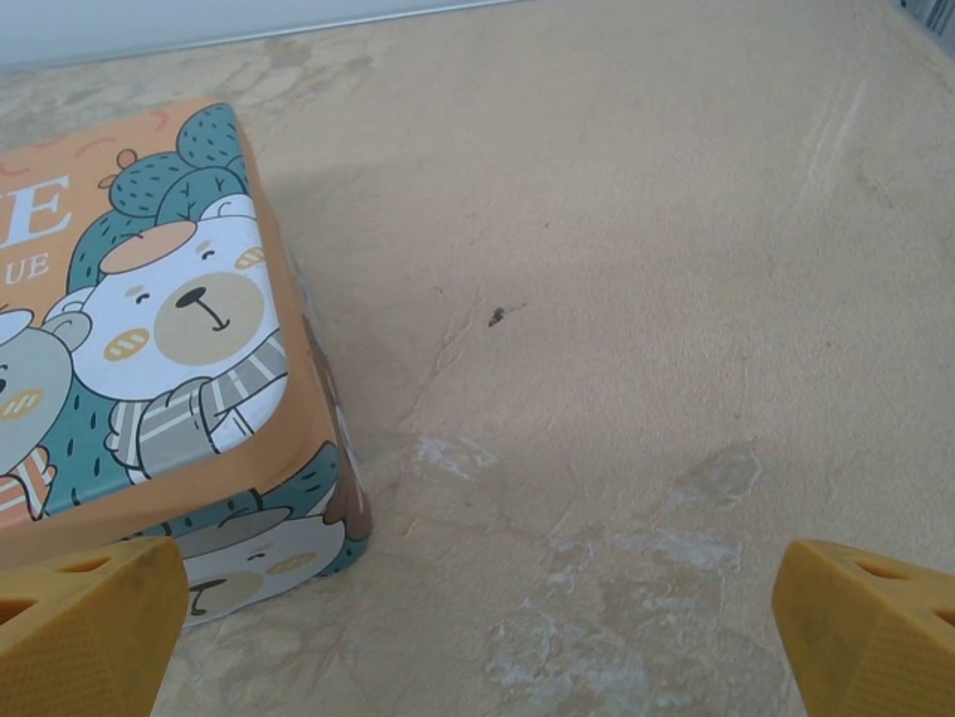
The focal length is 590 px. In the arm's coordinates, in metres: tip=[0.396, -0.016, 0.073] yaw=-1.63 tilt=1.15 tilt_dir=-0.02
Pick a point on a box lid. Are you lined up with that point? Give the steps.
Box lid: pixel (143, 366)
Going straight down, the gripper lands at: (502, 655)
Gap right in the picture ≈ -0.063 m
Gap up in the picture ≈ 0.035 m
Picture right, in the arm's axes = (cos(yaw), sin(yaw)) = (cos(-1.63), sin(-1.63)) = (-0.059, -0.998)
Picture up, in the arm's axes = (-sin(yaw), cos(yaw)) = (0.998, -0.059)
Move = gap right × picture right + gap up × picture up = -0.063 × (-0.059, -0.998) + 0.035 × (0.998, -0.059) = (0.039, 0.061) m
New position = tip + move = (0.396, -0.016) + (0.039, 0.061) = (0.435, 0.045) m
Length of the move = √(0.039² + 0.061²) = 0.072 m
Lined up (within 0.02 m)? 0.072 ≥ 0.02, so no
